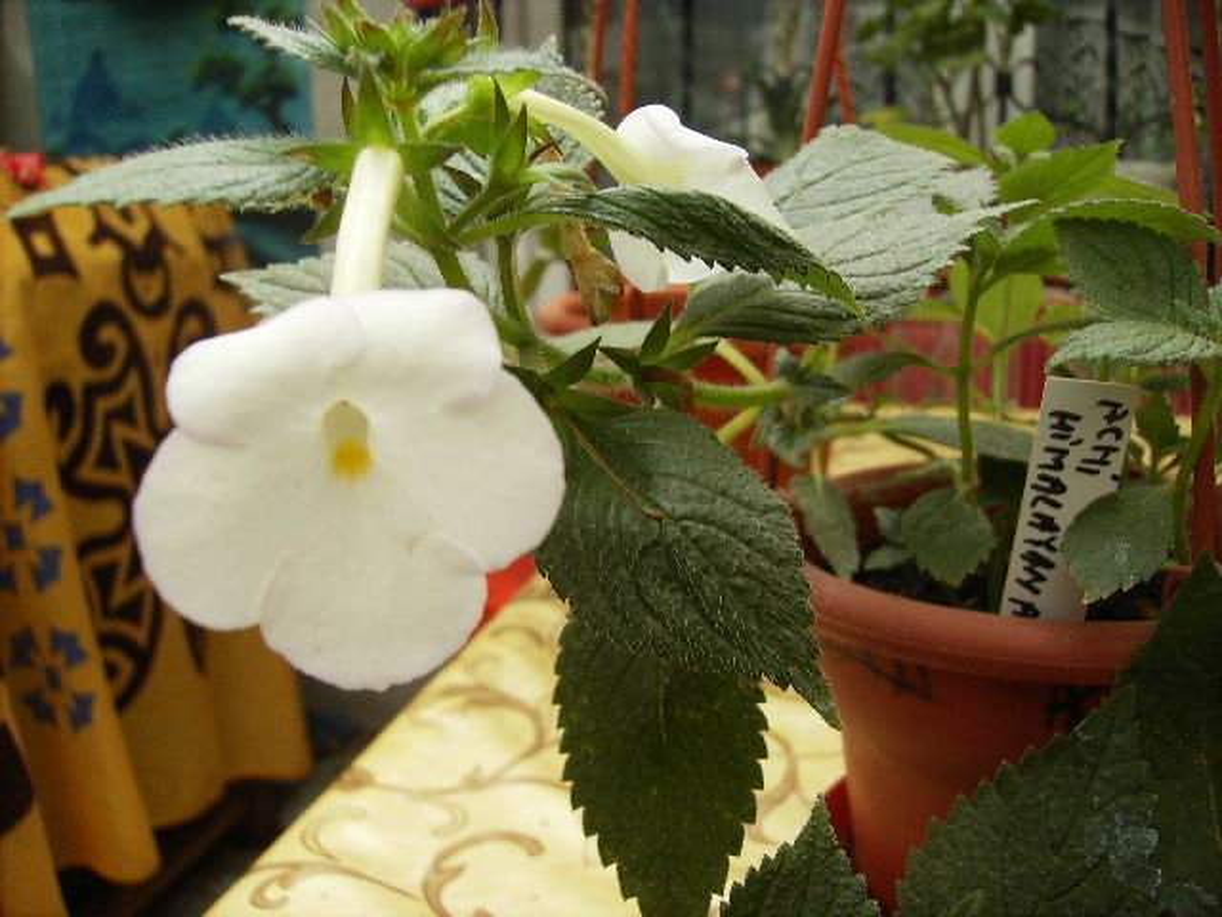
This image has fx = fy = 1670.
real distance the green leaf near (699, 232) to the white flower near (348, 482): 0.065 m
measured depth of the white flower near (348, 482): 0.224 m
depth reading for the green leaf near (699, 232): 0.247 m
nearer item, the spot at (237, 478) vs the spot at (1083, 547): the spot at (237, 478)
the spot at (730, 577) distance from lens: 0.248 m
